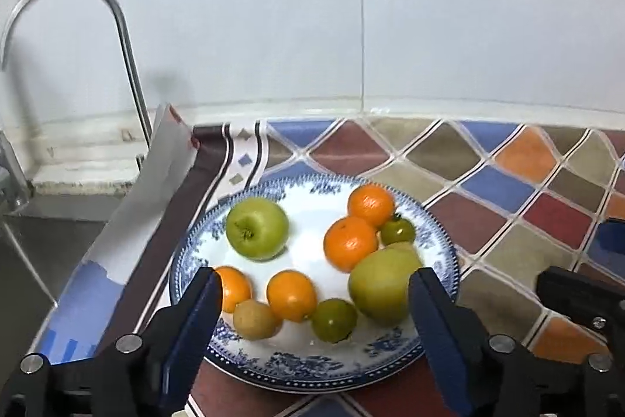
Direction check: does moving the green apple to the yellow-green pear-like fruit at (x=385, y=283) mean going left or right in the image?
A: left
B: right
B
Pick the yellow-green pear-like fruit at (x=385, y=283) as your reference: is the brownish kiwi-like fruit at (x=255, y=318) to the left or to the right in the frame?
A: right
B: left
B
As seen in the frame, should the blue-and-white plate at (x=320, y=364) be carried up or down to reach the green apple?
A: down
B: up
B
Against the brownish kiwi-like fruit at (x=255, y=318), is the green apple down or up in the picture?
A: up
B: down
A
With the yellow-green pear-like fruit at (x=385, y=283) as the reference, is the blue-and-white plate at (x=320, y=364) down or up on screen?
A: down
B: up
A
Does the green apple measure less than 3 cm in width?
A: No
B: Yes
A
